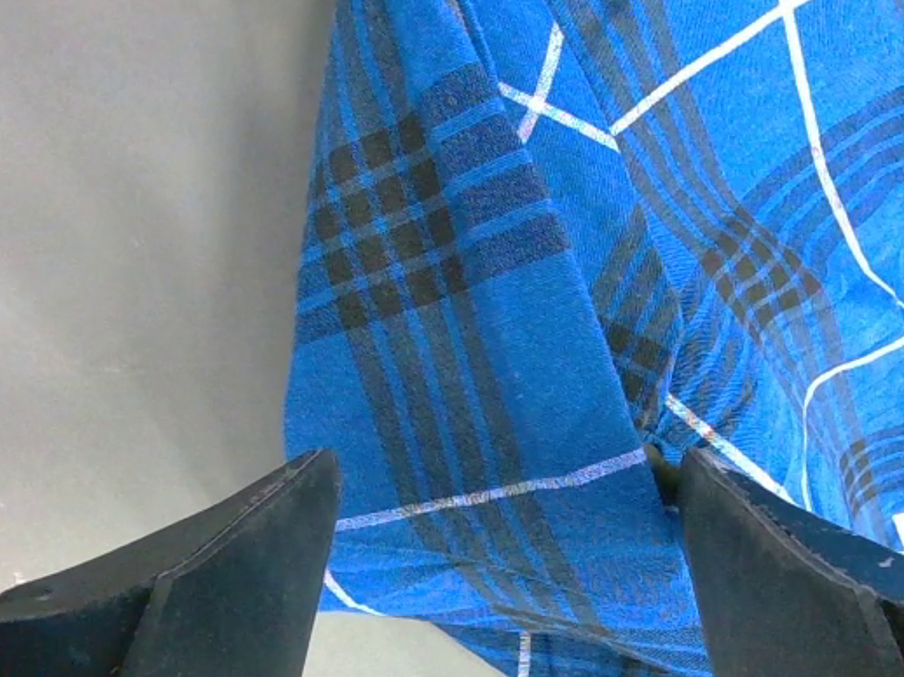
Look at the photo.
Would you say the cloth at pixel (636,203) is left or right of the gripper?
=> right
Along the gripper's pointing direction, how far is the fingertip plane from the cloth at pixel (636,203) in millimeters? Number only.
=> 80
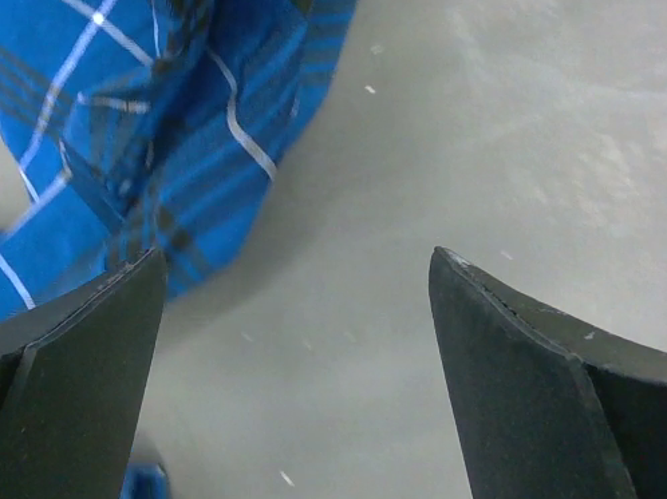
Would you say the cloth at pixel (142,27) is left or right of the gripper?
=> left
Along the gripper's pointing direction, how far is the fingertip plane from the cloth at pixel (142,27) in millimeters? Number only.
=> 86
